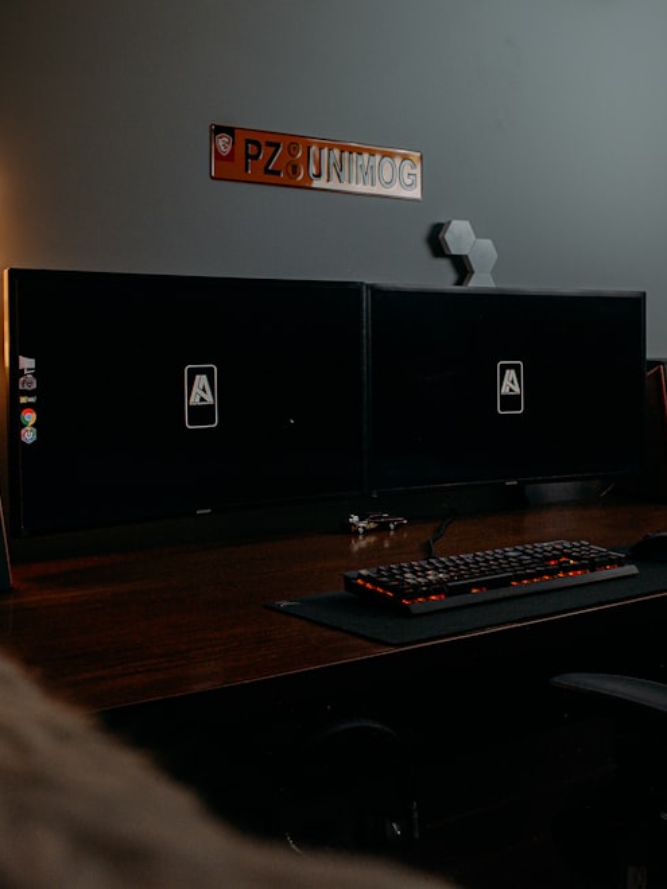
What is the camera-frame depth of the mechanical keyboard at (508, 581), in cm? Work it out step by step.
Opposite edges: (355, 597), (621, 553)
True size across the line of sight ≈ 36.6 cm
Size in the image = √((621 - 355)² + (597 - 553)²) = 270 px
Focal length ≈ 970 px
Depth = focal length × true size / size in the image = 970 × 36.6 / 270 = 131.5 cm
